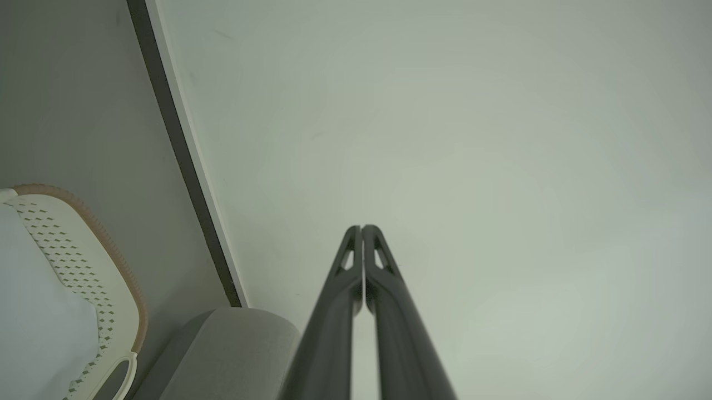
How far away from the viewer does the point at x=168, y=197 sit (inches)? Around 26.6 in
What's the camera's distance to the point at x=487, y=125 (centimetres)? Around 62.2 cm
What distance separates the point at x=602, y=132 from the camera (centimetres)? Around 60.6 cm
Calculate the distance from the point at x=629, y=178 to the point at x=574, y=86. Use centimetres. Around 29.7 cm
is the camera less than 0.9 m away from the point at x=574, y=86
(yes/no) Yes
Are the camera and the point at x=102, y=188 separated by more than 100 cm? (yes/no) No
